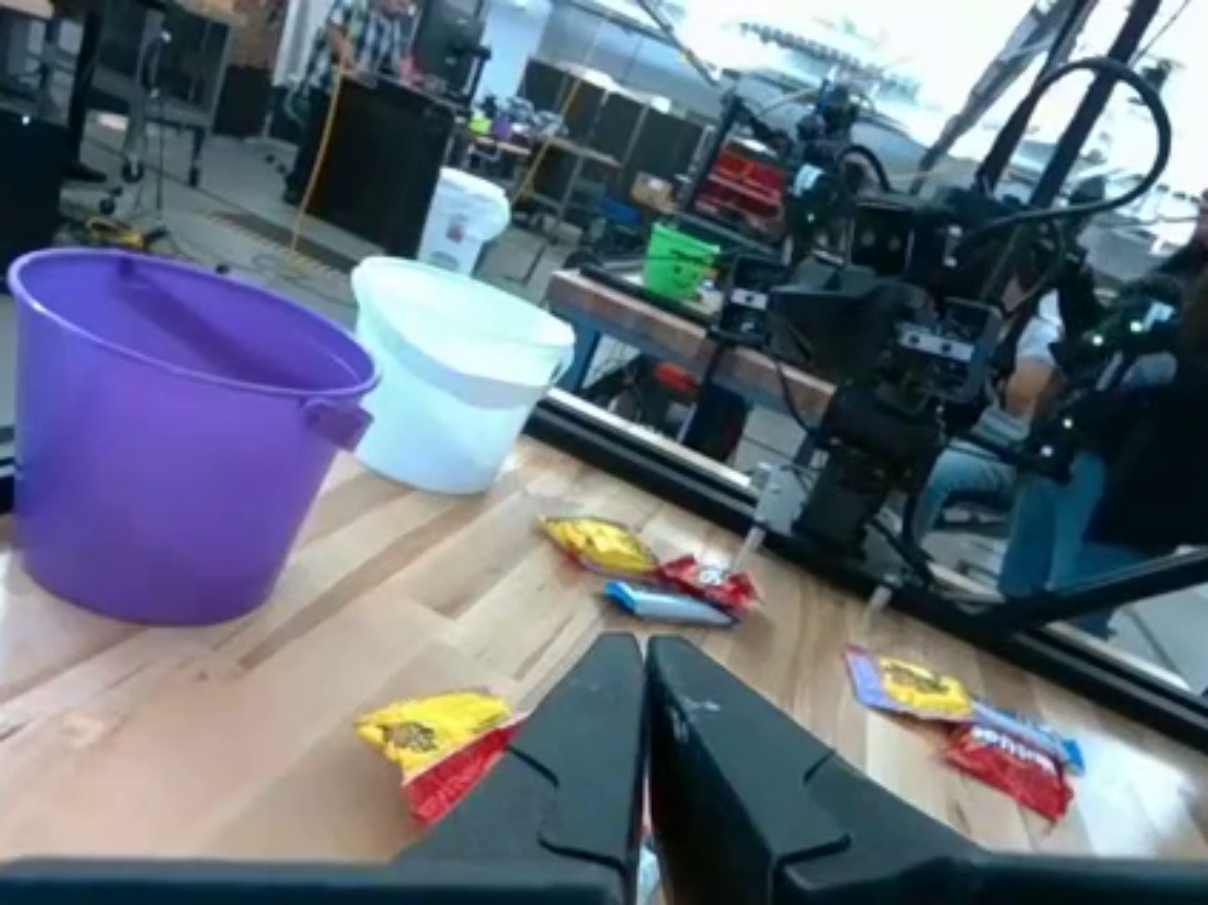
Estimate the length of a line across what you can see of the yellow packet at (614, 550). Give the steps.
True size ≈ 8.2 cm
Opposite edges: (541, 526), (657, 565)
Size in pixels = √((657 - 541)² + (565 - 526)²) = 122 px
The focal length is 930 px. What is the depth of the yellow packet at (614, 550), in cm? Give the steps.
Distance from the camera = focal length × true size / size in pixels = 930 × 8.2 / 122 = 62.5 cm
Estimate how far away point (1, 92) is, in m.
3.075
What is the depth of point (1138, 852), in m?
0.515
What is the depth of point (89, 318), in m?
0.404
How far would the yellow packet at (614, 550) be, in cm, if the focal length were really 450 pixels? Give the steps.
Distance from the camera = focal length × true size / size in pixels = 450 × 8.2 / 122 = 30.2 cm
